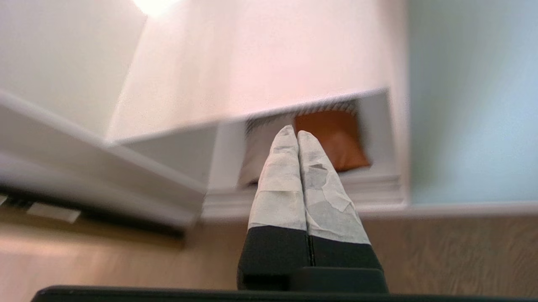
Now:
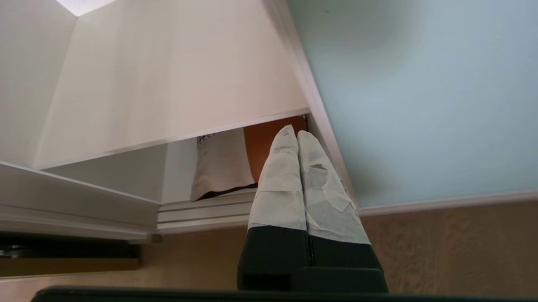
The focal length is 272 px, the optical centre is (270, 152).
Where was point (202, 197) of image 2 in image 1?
[248, 184]
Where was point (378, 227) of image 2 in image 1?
[429, 229]
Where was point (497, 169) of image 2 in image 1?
out of view
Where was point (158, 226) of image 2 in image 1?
[202, 213]
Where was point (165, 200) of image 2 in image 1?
[211, 186]
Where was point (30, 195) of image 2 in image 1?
[100, 166]
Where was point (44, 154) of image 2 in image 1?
[115, 130]
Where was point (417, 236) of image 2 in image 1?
[474, 242]
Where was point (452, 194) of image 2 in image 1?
[520, 196]
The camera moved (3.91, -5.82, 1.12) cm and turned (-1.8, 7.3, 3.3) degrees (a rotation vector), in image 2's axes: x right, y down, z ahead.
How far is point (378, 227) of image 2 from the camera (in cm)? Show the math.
Match in image 1: (429, 229)
Lens distortion: small
With the camera's turn undone = (429, 229) rotated by (1.8, -7.3, -3.3) degrees = (388, 208)
Parallax in y = 208 - 227 = -19 px
Pixels from centre = 208 - 152 = 56 px
Depth = (focal length * move down - pixels from centre * move ahead) / parallax = (272 * (-5.82) - 56 * 1.12) / (-19) = (-1583.04 - 62.72) / (-19) = -1645.76 / (-19) = 86.6 cm
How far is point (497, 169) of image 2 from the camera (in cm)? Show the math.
Match in image 1: out of view, so can't triangulate
Estimated depth: about 53.0 cm
